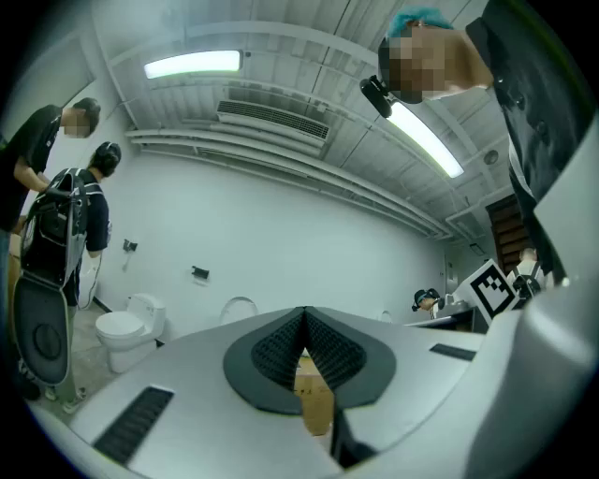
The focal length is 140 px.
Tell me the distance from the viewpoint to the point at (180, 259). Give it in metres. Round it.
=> 1.4
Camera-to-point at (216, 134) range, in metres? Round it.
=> 1.3
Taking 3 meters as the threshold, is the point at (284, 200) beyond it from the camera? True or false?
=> false
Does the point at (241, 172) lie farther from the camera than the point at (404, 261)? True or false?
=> false
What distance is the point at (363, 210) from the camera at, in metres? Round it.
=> 2.3
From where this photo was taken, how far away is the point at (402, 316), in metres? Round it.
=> 1.9
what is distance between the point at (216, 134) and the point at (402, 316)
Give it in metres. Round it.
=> 3.9
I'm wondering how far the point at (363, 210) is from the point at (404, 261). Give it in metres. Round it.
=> 1.3
